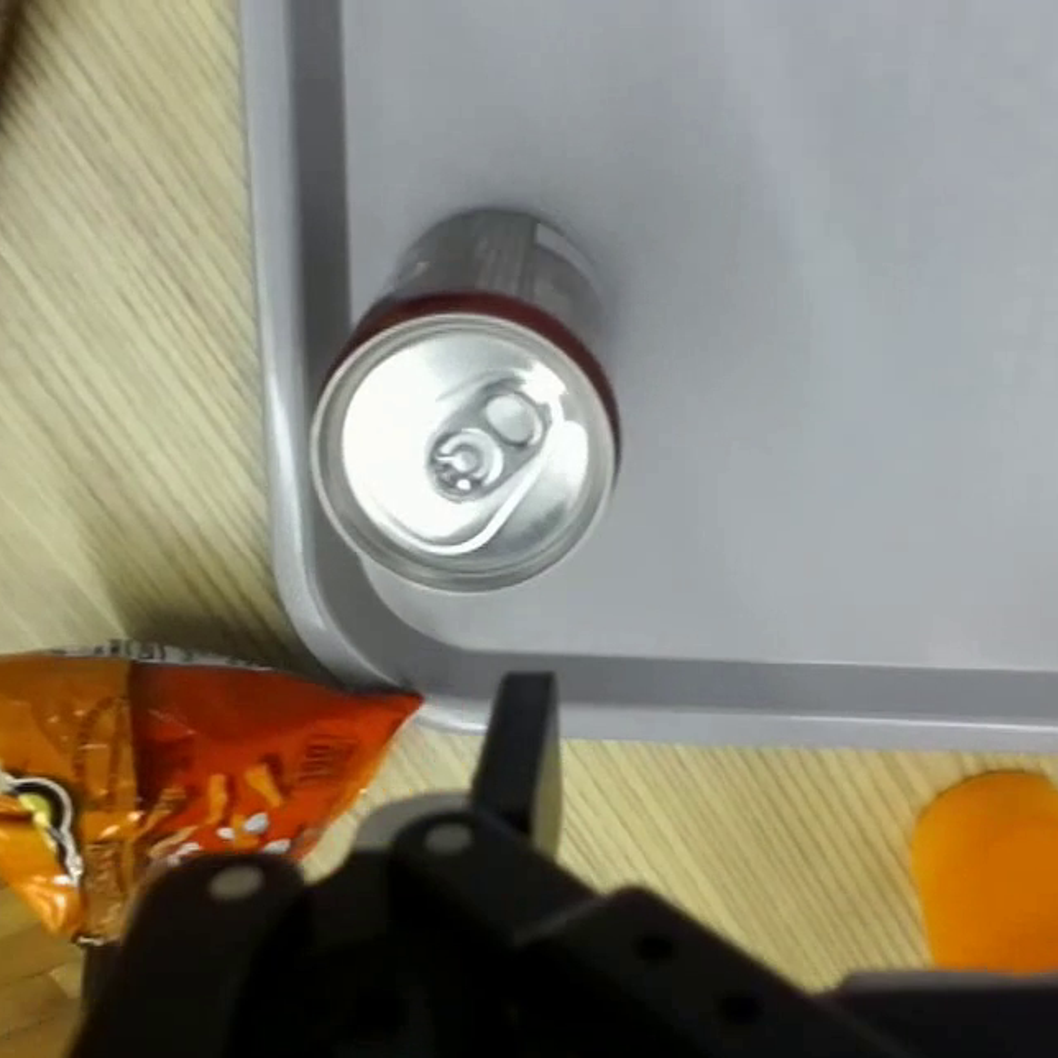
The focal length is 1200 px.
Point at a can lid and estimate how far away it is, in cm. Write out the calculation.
Location: (467, 432)
Edges: (358, 346), (564, 553)
Apparent size = sqrt((564 - 358)^2 + (553 - 346)^2) = 292 px
Actual size: about 5.3 cm
Depth = focal length * actual size / apparent size = 1200 * 5.3 / 292 = 21.8 cm
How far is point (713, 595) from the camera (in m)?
0.35
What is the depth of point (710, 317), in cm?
31.4
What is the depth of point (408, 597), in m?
0.34
